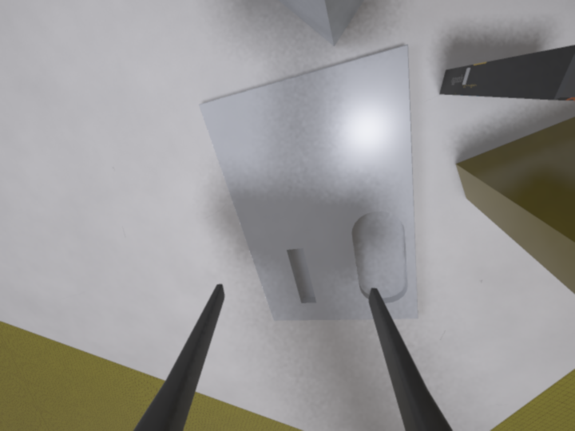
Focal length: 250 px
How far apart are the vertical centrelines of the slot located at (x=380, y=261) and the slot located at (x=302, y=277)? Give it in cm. 6.7 cm
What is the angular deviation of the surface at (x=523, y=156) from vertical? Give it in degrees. 0°
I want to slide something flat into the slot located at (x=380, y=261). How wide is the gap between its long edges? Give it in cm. 3.8 cm
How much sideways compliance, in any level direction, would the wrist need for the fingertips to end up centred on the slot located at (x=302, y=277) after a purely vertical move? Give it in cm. 5.3 cm
